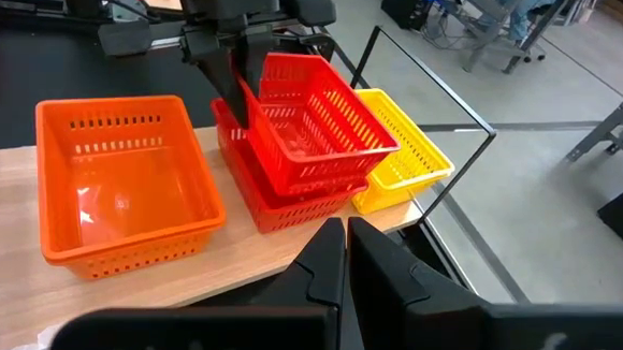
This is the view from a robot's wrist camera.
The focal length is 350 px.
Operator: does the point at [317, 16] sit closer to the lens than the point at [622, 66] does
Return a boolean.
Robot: True
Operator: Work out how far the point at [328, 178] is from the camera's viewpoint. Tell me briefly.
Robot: Around 11.9 inches.
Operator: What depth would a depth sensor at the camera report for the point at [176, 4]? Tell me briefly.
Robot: Depth: 26.4 inches.
